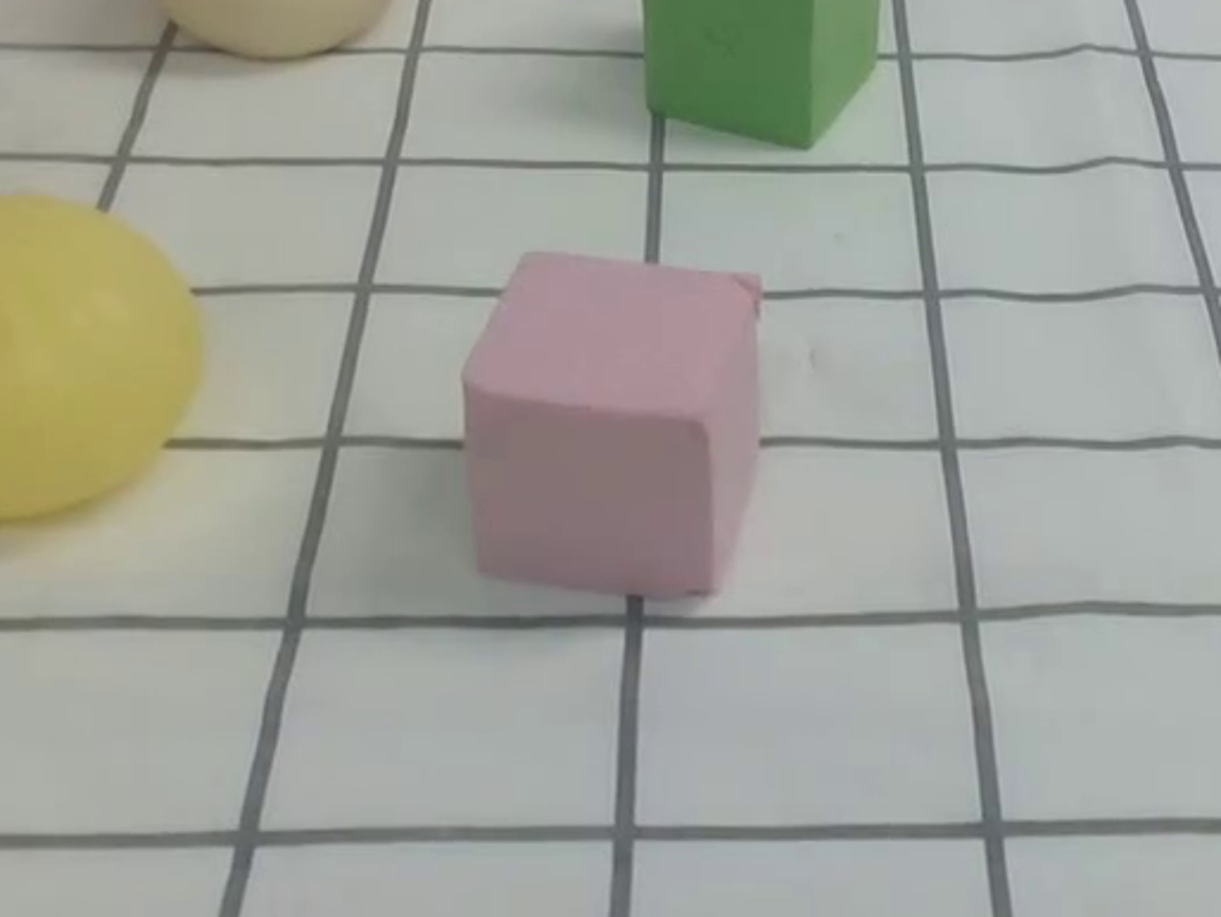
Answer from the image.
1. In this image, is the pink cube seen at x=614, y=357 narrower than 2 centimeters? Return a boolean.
False
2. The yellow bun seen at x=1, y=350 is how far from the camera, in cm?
Around 29.4 centimeters.
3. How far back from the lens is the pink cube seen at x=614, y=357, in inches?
Somewhere near 11.5 inches.
